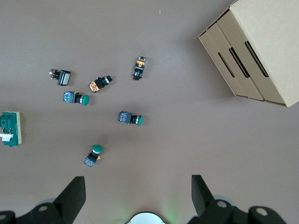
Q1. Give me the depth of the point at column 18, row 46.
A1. 23.7 inches.

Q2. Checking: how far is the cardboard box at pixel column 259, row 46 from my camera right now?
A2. 14.2 inches.

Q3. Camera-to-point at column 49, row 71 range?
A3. 24.3 inches.

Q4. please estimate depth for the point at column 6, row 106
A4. 25.1 inches.

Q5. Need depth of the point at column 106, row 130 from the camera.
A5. 25.7 inches.

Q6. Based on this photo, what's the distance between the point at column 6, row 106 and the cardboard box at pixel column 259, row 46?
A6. 31.1 inches.

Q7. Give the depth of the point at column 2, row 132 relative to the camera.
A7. 24.1 inches.

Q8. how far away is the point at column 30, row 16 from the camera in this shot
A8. 23.0 inches.

